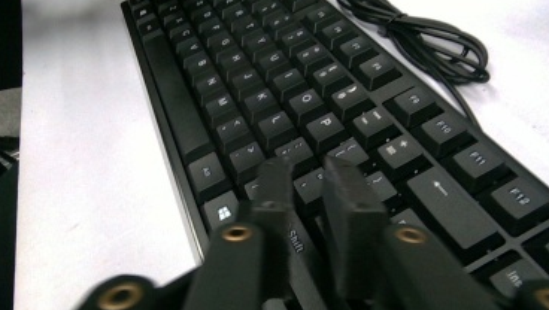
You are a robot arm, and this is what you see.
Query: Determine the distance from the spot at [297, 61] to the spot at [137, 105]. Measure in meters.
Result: 0.109
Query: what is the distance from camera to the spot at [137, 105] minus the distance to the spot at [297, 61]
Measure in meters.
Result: 0.032
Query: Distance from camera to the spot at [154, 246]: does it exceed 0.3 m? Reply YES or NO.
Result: NO
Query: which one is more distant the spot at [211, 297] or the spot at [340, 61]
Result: spot at [340, 61]
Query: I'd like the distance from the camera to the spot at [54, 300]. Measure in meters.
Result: 0.147
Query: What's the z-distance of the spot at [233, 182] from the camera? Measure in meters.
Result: 0.151
